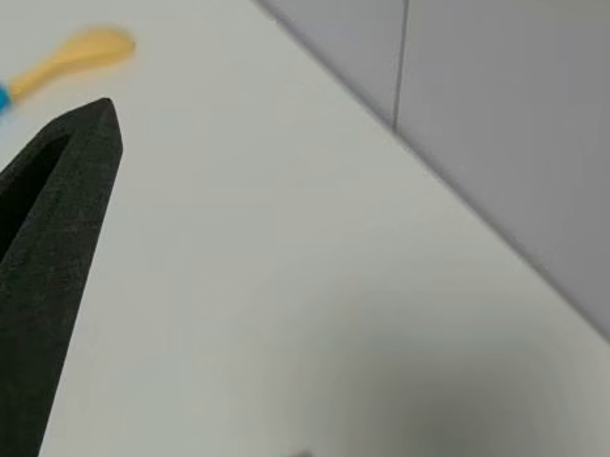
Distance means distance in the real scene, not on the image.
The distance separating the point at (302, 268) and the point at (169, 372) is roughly 10.2 centimeters.
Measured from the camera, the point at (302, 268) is 52.2 centimeters away.
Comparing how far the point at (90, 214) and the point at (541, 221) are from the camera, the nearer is the point at (90, 214).
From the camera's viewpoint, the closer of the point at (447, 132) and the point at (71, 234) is the point at (71, 234).
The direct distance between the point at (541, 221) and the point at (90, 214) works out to 40.6 centimeters.
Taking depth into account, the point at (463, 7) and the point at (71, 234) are 38.3 centimeters apart.
